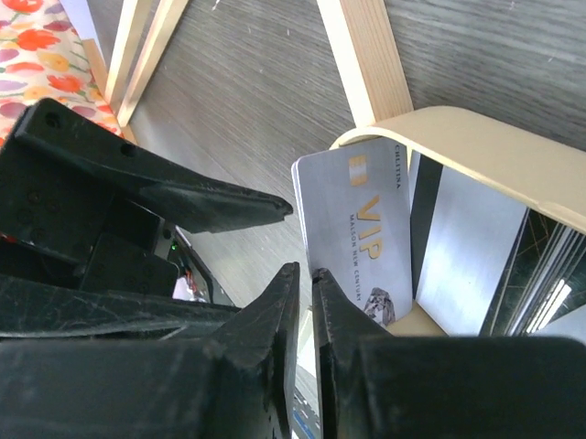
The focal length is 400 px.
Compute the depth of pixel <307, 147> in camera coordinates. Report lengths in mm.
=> ~243 mm
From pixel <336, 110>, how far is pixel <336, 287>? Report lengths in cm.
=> ~11.9 cm
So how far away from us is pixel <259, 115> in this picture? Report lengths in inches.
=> ~11.0 in
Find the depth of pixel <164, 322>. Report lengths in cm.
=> ~15.9 cm
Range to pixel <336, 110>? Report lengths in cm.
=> ~20.6 cm
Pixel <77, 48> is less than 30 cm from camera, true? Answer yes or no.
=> No
